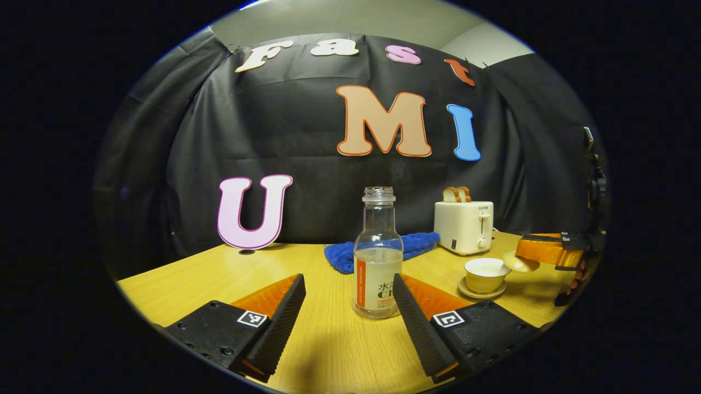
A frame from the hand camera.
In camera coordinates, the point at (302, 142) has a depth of 54.1 cm.
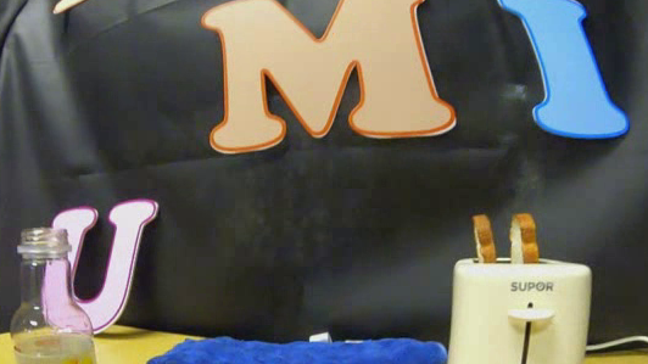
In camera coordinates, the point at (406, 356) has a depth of 42.9 cm.
